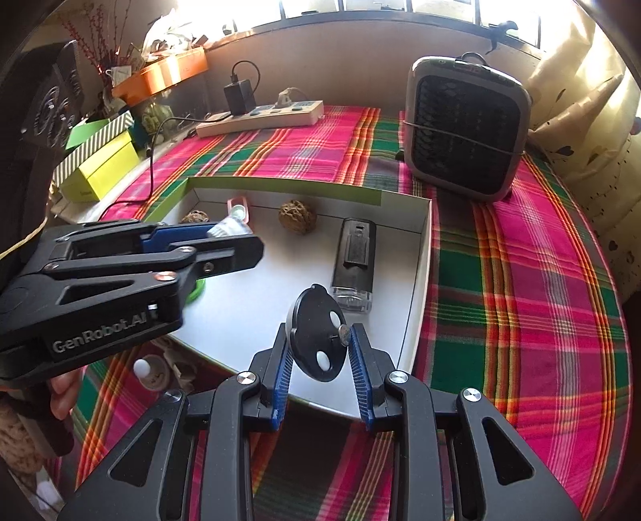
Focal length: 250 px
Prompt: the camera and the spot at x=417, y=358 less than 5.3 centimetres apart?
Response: no

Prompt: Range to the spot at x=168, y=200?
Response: approximately 21.0 centimetres

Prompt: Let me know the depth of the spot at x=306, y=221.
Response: approximately 18.3 centimetres

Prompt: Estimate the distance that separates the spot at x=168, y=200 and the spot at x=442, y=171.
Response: approximately 26.9 centimetres

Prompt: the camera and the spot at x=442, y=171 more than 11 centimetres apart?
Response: yes

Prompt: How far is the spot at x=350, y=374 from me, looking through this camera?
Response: approximately 13.0 centimetres

